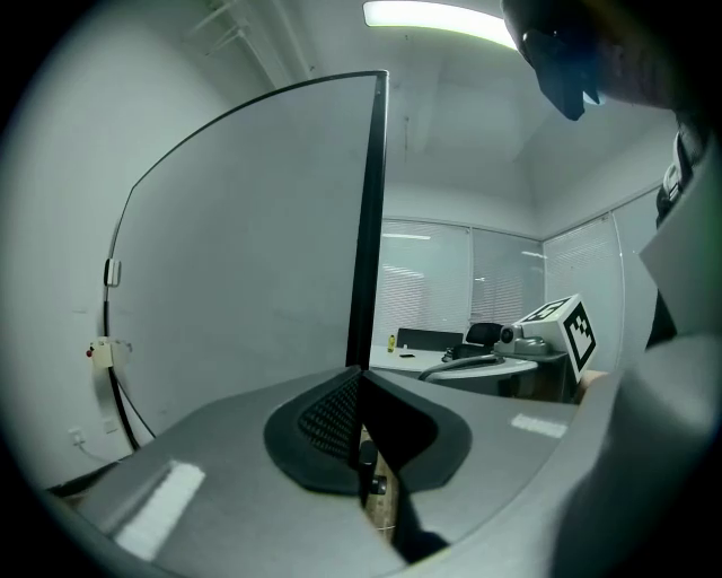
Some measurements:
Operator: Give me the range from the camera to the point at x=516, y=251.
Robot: 6.2 feet
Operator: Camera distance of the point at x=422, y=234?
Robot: 6.8 feet
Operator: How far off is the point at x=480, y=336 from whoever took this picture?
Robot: 3.9 feet
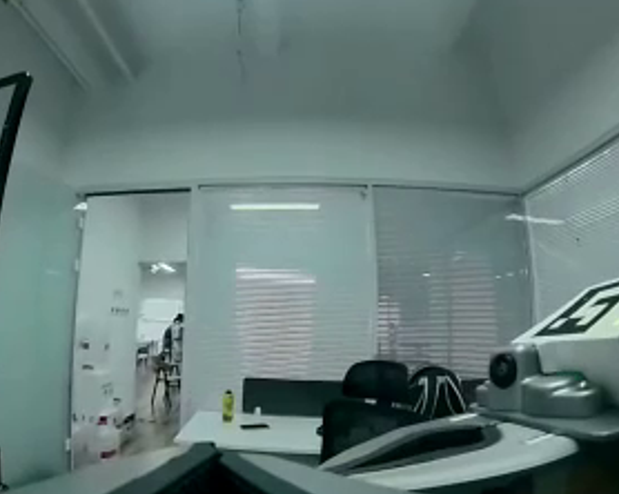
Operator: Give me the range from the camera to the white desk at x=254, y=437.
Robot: 5.4 feet
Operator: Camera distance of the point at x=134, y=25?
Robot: 7.3 feet
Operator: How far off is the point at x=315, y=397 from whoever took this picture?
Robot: 6.8 feet
